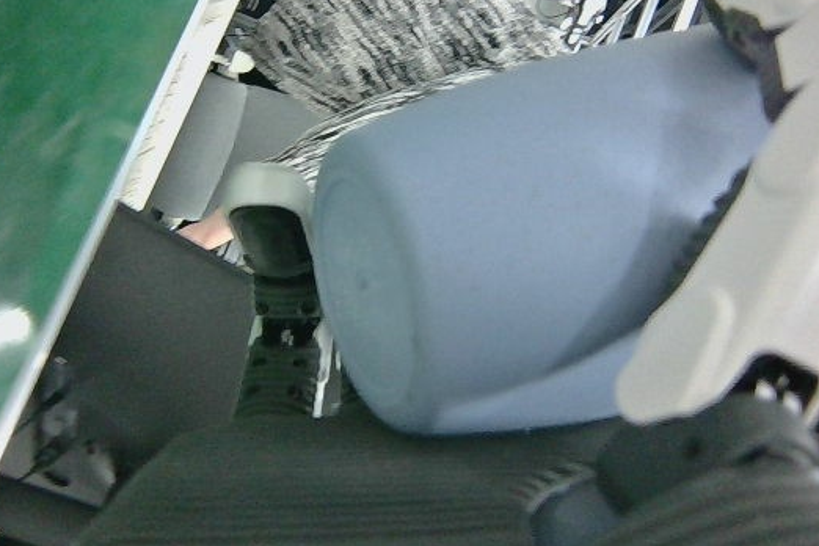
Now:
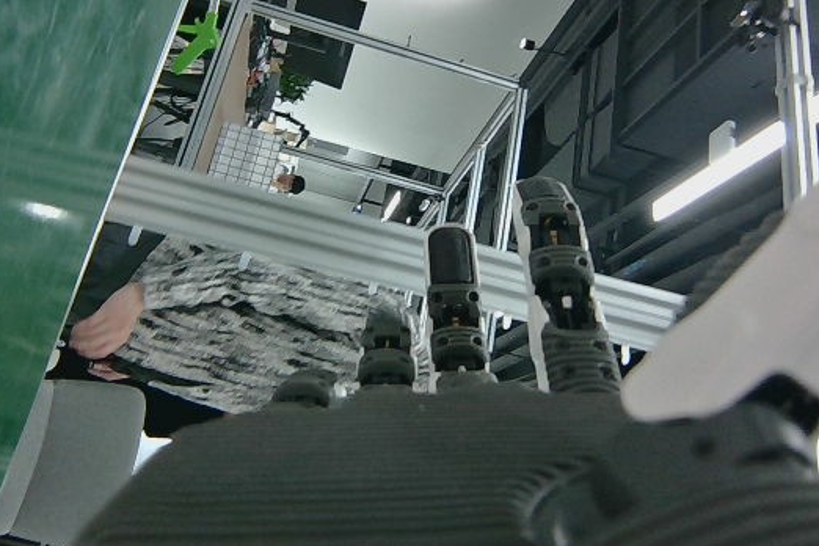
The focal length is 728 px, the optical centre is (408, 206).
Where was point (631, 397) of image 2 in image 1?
on the gripper
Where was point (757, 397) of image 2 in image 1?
on the gripper
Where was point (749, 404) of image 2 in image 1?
on the gripper
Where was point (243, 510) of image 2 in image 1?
on the gripper
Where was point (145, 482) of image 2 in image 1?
on the gripper
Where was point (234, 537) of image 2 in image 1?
on the gripper
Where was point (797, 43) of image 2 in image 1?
out of view
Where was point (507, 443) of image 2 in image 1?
on the gripper
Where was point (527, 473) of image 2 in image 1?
on the gripper
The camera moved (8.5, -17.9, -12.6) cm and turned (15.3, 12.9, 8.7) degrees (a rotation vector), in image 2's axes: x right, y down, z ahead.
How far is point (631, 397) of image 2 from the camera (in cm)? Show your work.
In image 1: it moves with the camera, so can't triangulate
Estimated depth ≈ 8.9 cm
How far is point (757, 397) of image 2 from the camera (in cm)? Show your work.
In image 1: it moves with the camera, so can't triangulate
Estimated depth ≈ 8.3 cm
